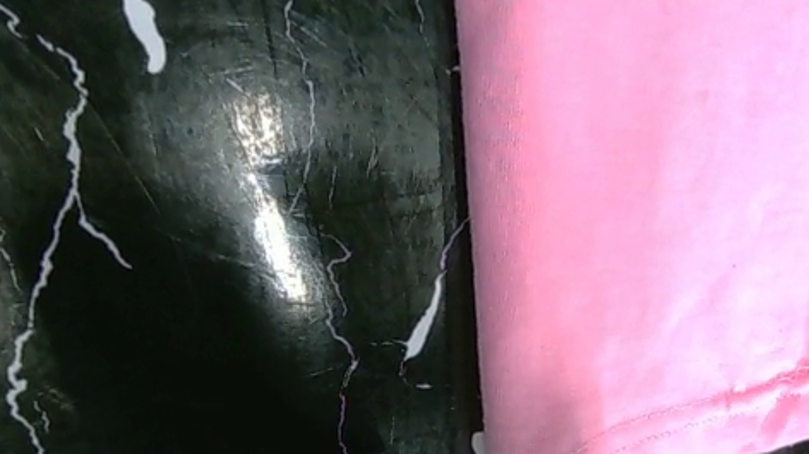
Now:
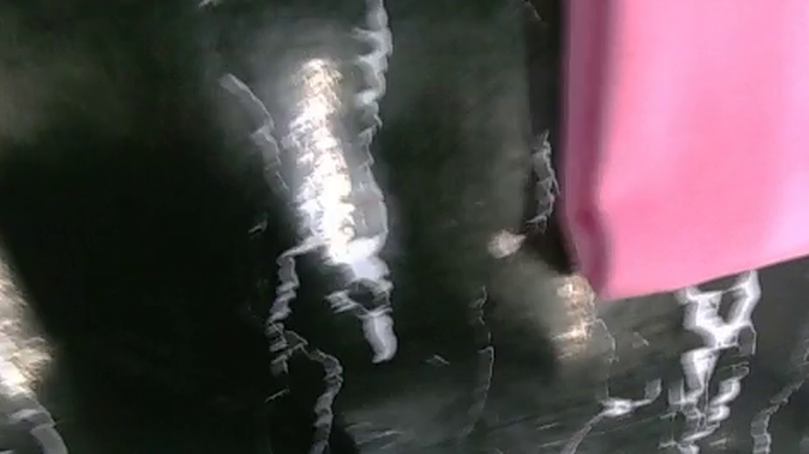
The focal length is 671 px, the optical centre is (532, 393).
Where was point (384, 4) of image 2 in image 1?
moved
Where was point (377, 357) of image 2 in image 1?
[146, 65]
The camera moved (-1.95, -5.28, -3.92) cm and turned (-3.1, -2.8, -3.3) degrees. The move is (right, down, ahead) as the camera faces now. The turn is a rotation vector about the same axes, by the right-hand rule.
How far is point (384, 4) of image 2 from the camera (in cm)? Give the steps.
In image 1: it moved, so can't triangulate
Depth by eye ~ 11.5 cm
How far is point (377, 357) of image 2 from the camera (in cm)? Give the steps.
In image 1: (146, 65)
Lens distortion: small
With the camera's turn undone = (146, 65) rotated by (3.1, 2.8, 3.3) degrees = (198, 7)
Disparity in y = 7 - 357 = -350 px
Pixels from centre = 7 - 393 = -386 px
Depth = (focal length * move down - pixels from centre * move ahead) / disparity = (671 * (-5.28) - (-386) * (-3.92)) / (-350) = (-3542.88 - 1513.12) / (-350) = -5056 / (-350) = 14.4 cm
